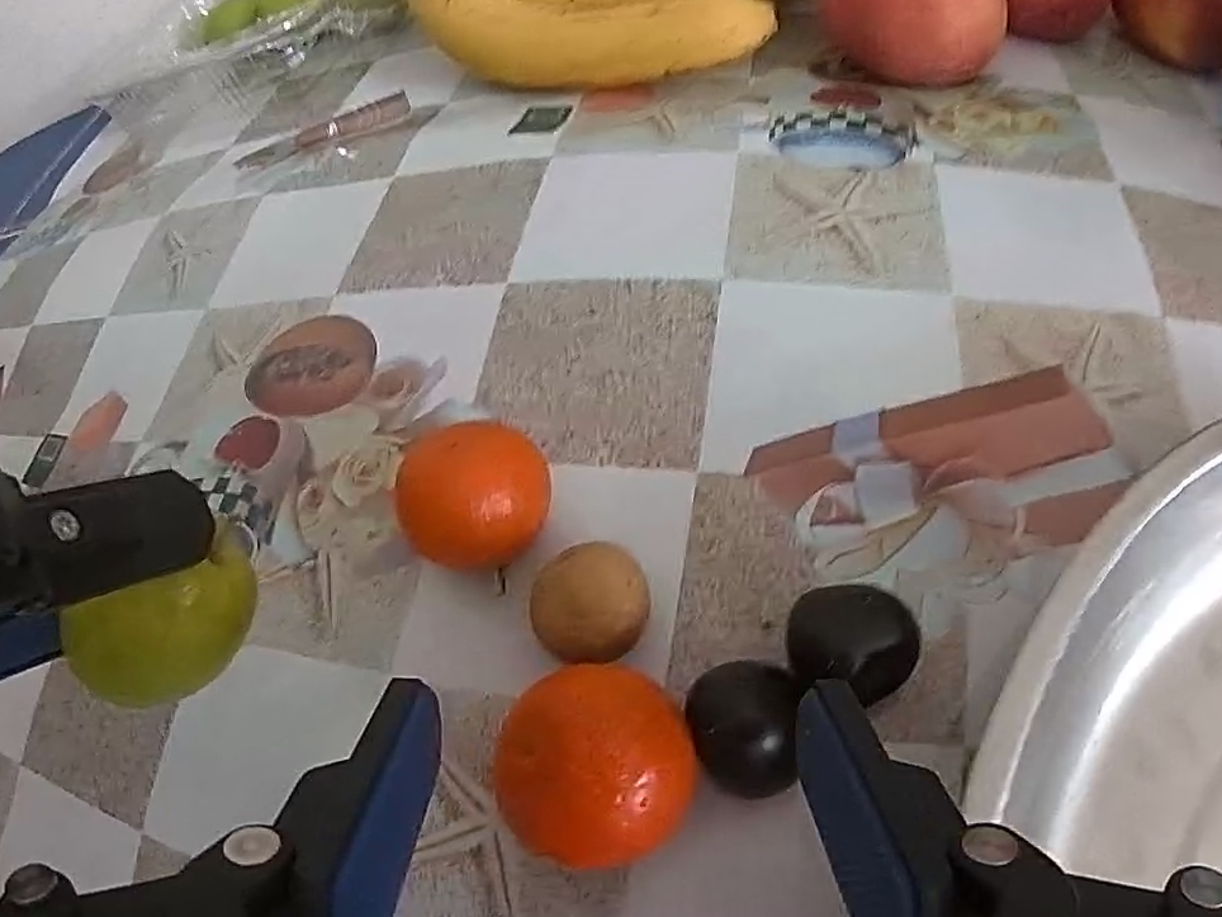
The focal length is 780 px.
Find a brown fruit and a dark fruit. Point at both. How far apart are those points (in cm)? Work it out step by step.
Brown fruit: at (590, 600), depth ≈ 15.6 cm
Dark fruit: at (857, 634), depth ≈ 14.0 cm
Offset in the image plane ≈ 5.1 cm
Depth offset = 15.6 - 14.0 = 1.6 cm
Straight-line distance = √(offset in the image plane² + depth offset²) = √(5.1² + 1.6²) = 5.3 cm
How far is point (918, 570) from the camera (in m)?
0.164
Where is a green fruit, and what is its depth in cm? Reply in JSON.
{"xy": [160, 641], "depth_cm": 12.8}
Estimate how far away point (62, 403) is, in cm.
26.7
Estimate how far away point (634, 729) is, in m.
0.130
